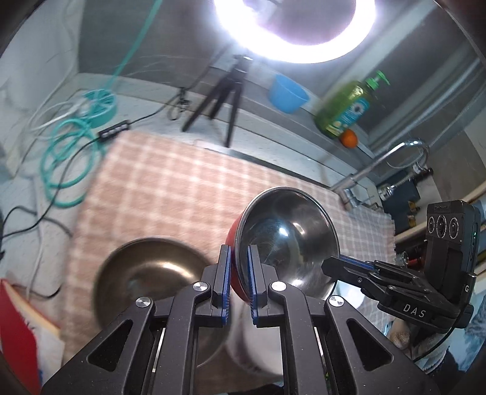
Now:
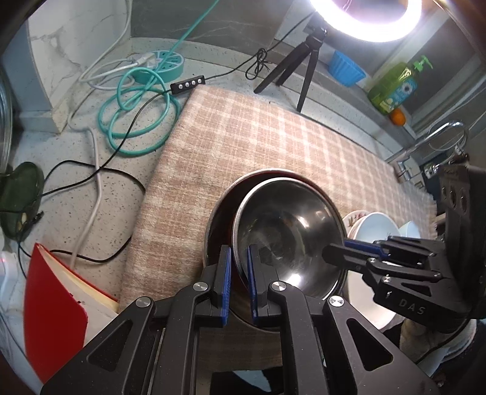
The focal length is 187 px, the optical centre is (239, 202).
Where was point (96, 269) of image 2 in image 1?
[44, 303]
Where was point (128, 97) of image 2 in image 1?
[65, 143]
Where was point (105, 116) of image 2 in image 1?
[46, 164]
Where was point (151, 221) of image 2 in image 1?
[74, 269]
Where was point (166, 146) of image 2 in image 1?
[83, 204]
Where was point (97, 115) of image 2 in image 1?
[40, 162]
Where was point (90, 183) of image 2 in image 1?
[36, 230]
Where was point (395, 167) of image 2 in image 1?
[340, 195]
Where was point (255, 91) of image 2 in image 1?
[184, 129]
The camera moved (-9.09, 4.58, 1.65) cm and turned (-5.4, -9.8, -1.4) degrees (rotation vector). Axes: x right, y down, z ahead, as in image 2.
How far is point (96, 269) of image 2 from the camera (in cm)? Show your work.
Match in image 1: (44, 303)
Lens distortion: too large to triangulate
Depth ≈ 16.5 cm
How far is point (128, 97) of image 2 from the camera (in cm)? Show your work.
Match in image 1: (65, 143)
Lens distortion: too large to triangulate
Depth ≈ 26.0 cm
